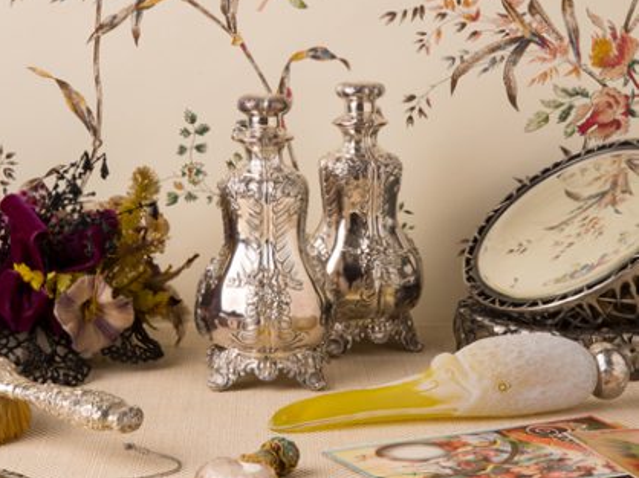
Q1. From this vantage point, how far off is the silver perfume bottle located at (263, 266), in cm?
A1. Roughly 104.7 centimeters.

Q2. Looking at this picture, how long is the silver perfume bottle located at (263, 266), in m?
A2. Roughly 0.144 meters.

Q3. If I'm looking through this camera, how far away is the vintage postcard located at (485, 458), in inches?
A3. Roughly 36.7 inches.

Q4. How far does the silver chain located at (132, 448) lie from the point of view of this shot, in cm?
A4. Roughly 96.4 centimeters.

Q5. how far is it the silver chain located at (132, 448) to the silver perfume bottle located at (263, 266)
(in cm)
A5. Roughly 13.3 centimeters.

